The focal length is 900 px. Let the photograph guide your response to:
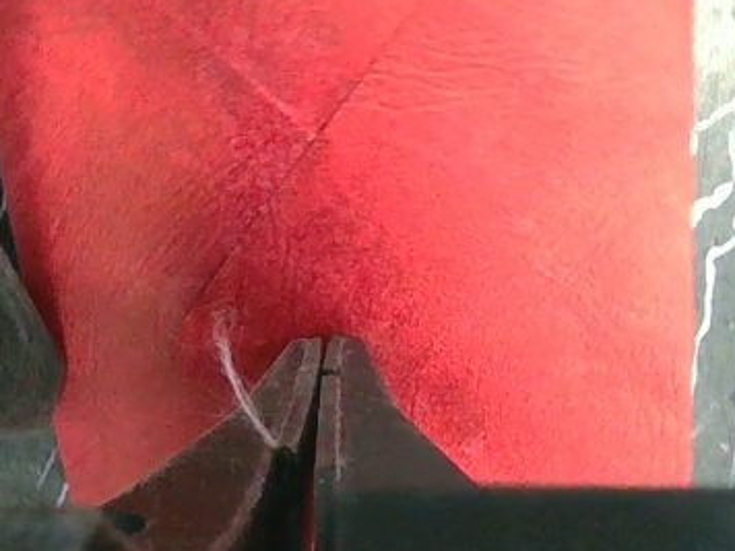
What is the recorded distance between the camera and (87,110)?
0.139 m

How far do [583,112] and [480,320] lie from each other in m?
0.038

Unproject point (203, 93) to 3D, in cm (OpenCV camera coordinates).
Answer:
(-2.5, -2.8, 13.8)

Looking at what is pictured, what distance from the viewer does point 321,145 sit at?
0.460 ft

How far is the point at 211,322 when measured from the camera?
0.149 m

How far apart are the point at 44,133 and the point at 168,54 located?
0.078 feet

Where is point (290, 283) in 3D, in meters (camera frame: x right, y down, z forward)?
(-0.013, 0.001, 0.147)

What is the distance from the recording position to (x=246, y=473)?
0.089 m

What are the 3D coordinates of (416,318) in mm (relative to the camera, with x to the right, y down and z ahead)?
(8, 7, 149)

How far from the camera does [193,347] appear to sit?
0.151 metres

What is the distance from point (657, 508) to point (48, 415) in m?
0.133

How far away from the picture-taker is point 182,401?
0.505 feet

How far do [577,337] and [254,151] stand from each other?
0.061m

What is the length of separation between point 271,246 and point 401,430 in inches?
2.12

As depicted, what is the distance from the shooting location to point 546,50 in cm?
13.6

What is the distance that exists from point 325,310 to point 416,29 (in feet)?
0.155

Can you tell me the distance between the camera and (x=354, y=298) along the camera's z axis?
14.8 cm

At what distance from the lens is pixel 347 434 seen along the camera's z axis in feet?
0.325
